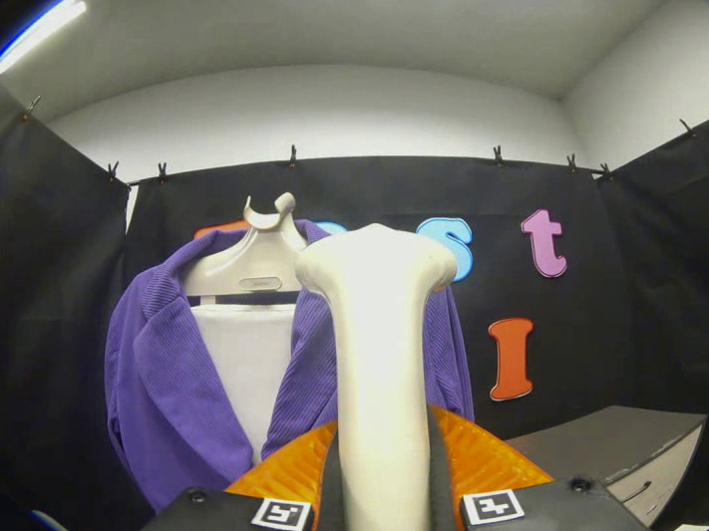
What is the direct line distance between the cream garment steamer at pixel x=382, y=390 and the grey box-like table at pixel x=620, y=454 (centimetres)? About 63.0cm
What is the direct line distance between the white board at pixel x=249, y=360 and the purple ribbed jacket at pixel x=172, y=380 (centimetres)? About 9.0cm
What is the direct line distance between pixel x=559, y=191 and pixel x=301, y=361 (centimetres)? About 128.5cm
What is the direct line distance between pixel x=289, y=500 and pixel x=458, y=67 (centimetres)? About 228.5cm
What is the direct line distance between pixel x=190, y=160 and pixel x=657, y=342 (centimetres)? About 215.5cm
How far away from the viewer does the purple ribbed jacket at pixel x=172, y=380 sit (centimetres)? About 27.8cm
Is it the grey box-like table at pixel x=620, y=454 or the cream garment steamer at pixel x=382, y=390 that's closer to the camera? The cream garment steamer
